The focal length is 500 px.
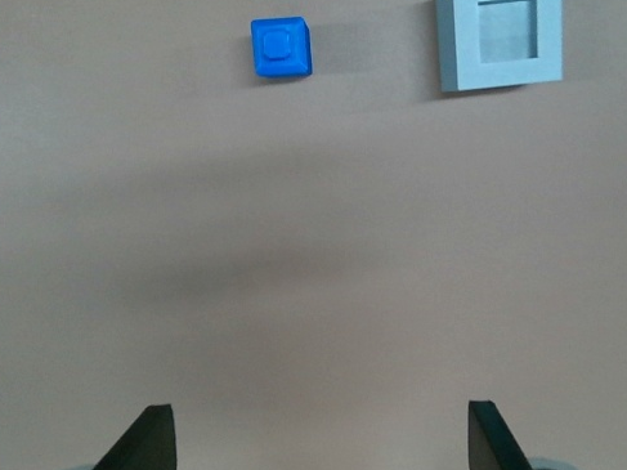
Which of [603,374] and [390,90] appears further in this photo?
[603,374]

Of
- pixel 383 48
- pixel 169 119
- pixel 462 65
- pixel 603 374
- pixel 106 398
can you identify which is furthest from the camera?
pixel 106 398

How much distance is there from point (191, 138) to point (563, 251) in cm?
41.2

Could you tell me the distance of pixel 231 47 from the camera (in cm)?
49.2

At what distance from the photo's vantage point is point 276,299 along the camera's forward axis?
0.552 m

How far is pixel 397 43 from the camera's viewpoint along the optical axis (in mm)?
479

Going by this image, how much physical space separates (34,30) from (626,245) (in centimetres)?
64.6

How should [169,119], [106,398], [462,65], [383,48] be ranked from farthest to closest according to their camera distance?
[106,398], [169,119], [383,48], [462,65]

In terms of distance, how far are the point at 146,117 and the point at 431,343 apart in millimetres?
388

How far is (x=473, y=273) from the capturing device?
530 millimetres

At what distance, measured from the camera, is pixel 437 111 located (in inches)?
19.35

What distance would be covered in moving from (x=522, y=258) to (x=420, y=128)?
0.180m

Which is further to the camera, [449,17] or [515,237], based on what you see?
[515,237]

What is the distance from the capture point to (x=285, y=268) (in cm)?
54.3

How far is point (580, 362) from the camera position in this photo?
0.547 meters

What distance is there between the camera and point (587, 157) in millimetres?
491

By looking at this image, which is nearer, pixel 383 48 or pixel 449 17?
pixel 449 17

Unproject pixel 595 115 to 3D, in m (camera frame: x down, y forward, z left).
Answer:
(-0.123, 0.480, -0.289)

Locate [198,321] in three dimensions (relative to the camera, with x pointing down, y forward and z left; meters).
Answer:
(0.095, 0.564, 0.125)

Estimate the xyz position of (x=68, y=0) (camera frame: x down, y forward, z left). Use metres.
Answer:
(-0.226, 0.492, 0.234)

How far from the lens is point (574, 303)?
53.0 cm

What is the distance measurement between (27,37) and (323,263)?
36.7 centimetres

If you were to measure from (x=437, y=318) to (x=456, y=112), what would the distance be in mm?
224
